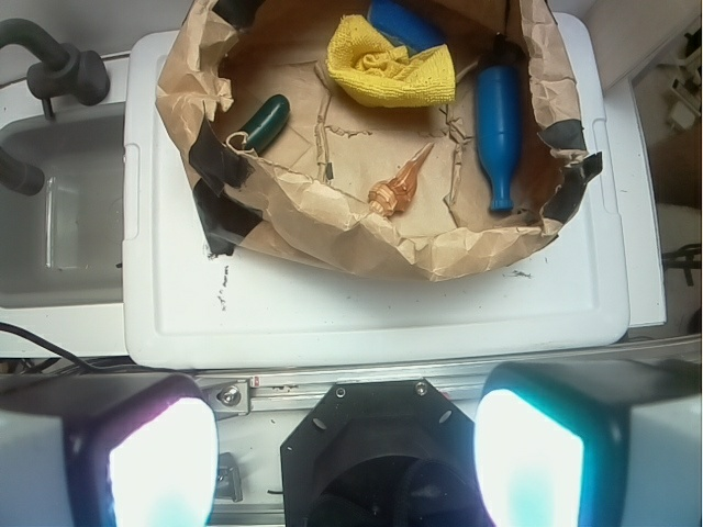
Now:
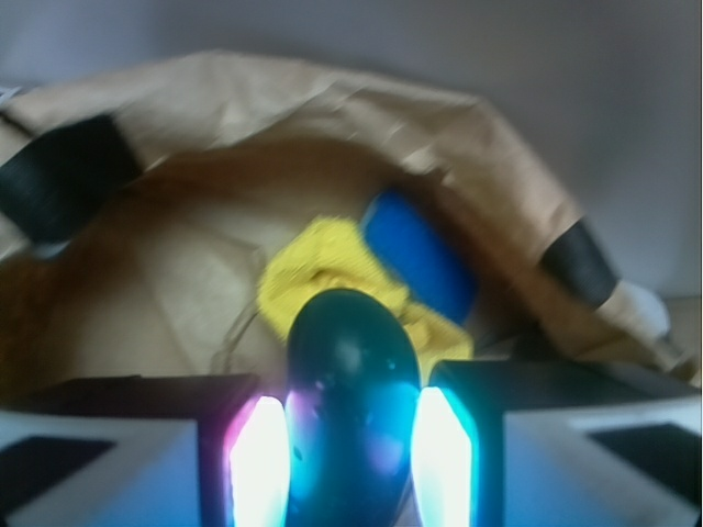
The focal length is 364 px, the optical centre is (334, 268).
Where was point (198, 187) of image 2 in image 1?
[271, 45]
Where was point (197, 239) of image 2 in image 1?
[281, 73]
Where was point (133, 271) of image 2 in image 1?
[254, 101]
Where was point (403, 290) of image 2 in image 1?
[404, 45]
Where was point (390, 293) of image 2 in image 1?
[397, 50]
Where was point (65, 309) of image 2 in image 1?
[225, 133]
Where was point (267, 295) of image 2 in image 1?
[332, 67]
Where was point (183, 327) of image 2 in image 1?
[292, 120]
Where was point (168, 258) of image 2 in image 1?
[270, 88]
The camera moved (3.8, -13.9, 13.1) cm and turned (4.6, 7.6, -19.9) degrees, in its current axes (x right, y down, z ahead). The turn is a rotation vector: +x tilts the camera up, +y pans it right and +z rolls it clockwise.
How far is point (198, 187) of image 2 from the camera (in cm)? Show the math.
In image 1: (271, 45)
Lens distortion: too large to triangulate
Estimated depth ≈ 17.8 cm
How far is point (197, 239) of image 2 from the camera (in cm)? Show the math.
In image 1: (281, 73)
Lens distortion: small
Without the rotation = (281, 73) rotated by (-4.6, -7.6, 19.9) degrees = (298, 92)
Parallax in y = 92 - 239 = -147 px
Pixels from centre = 92 - 268 = -176 px
Depth = (focal length · move down - pixels from centre · move ahead) / parallax = (364 · (-13.9) - (-176) · 13.1) / (-147) = (-5059.6 - (-2305.6)) / (-147) = -2754 / (-147) = 18.7 cm
